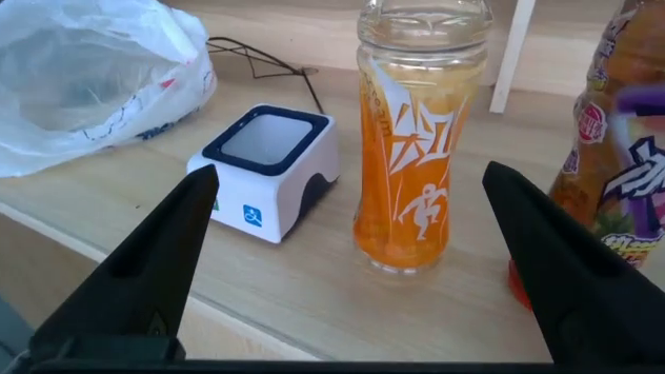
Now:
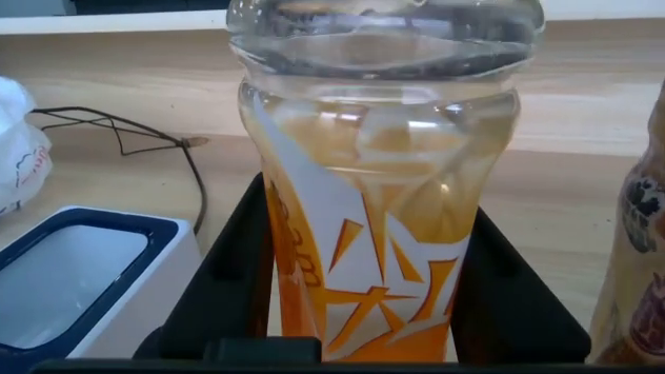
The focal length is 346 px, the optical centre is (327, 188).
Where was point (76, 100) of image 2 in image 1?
[221, 31]
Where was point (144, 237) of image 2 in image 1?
[310, 124]
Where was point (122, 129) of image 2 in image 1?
[253, 57]
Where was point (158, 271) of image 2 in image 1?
[319, 141]
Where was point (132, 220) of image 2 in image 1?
[299, 115]
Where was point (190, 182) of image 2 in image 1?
[310, 102]
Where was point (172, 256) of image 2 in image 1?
[325, 135]
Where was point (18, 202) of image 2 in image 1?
[198, 106]
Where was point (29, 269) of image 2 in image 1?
[250, 134]
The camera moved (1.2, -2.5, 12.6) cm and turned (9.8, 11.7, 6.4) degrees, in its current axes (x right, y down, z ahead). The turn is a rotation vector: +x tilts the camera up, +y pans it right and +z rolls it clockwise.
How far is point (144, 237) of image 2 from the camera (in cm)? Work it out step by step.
In image 1: (310, 124)
Lens distortion: small
Without the rotation = (310, 124) rotated by (-9.8, -11.7, -6.4) degrees = (234, 189)
Parallax in x = 234 - 144 = 90 px
Pixels from centre = 234 - 327 = -93 px
Depth = (focal length · move right - pixels from centre · move ahead) / parallax = (346 · 1.2 - (-93) · 12.6) / 90 = (415.2 - (-1171.8)) / 90 = 1587 / 90 = 17.6 cm
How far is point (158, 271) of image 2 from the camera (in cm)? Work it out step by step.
In image 1: (319, 141)
Lens distortion: small
Without the rotation = (319, 141) rotated by (-9.8, -11.7, -6.4) degrees = (245, 205)
Parallax in x = 245 - 158 = 87 px
Pixels from centre = 245 - 327 = -82 px
Depth = (focal length · move right - pixels from centre · move ahead) / parallax = (346 · 1.2 - (-82) · 12.6) / 87 = (415.2 - (-1033.2)) / 87 = 1448.4 / 87 = 16.6 cm
